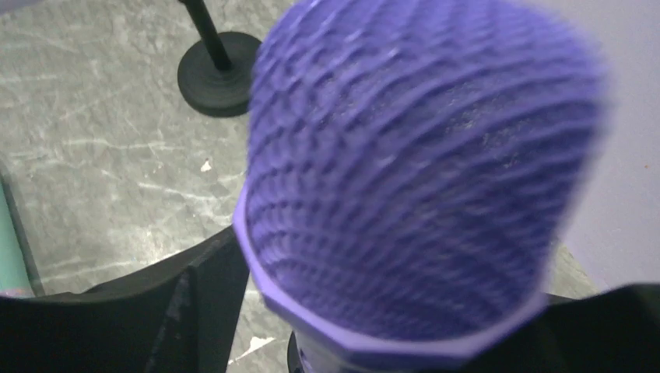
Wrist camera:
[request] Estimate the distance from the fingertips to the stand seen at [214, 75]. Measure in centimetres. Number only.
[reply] 28.6
